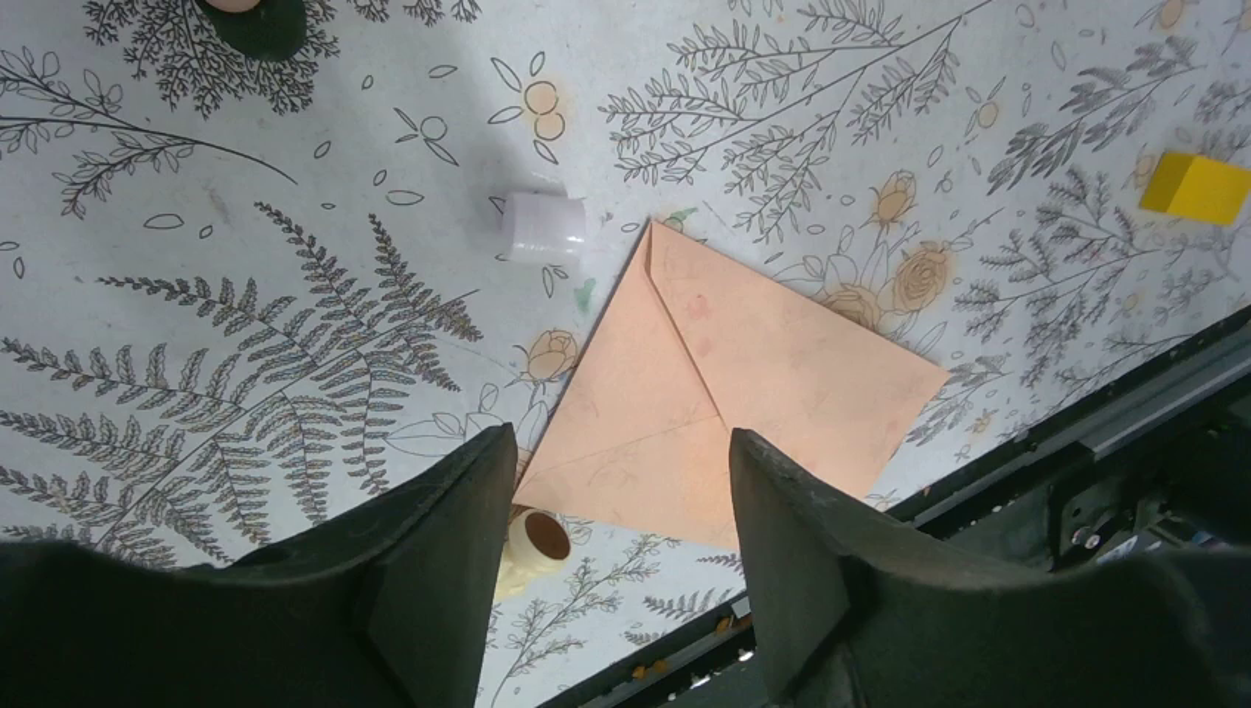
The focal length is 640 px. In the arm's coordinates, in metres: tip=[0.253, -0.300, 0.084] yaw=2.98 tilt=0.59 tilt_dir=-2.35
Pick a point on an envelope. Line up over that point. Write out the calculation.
Envelope: at (719, 354)
Where the gripper would land: (544, 338)
Offset right in the image ≈ 0.063 m
Offset up in the image ≈ -0.013 m
Image right, in the arm's axes = (cos(yaw), sin(yaw)) = (cos(2.98), sin(2.98)) = (-0.987, 0.161)
Image up, in the arm's axes = (-sin(yaw), cos(yaw)) = (-0.161, -0.987)
Move = offset right × image right + offset up × image up = 0.063 × (-0.987, 0.161) + (-0.013) × (-0.161, -0.987) = (-0.060, 0.023) m
New position = tip + move = (0.253, -0.300) + (-0.060, 0.023) = (0.193, -0.277) m
Length of the move = √((-0.060)² + 0.023²) = 0.064 m
Lined up before the move (within 0.02 m)? 0.064 ≥ 0.02, so no
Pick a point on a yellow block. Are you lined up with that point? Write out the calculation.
Yellow block: at (1197, 191)
Where the gripper would land: (544, 338)
Offset right in the image ≈ 0.291 m
Offset up in the image ≈ 0.037 m
Image right, in the arm's axes = (cos(yaw), sin(yaw)) = (cos(2.98), sin(2.98)) = (-0.987, 0.161)
Image up, in the arm's axes = (-sin(yaw), cos(yaw)) = (-0.161, -0.987)
Move = offset right × image right + offset up × image up = 0.291 × (-0.987, 0.161) + 0.037 × (-0.161, -0.987) = (-0.293, 0.010) m
New position = tip + move = (0.253, -0.300) + (-0.293, 0.010) = (-0.040, -0.290) m
Length of the move = √((-0.293)² + 0.010²) = 0.293 m
Lined up (within 0.02 m)? 0.293 ≥ 0.02, so no
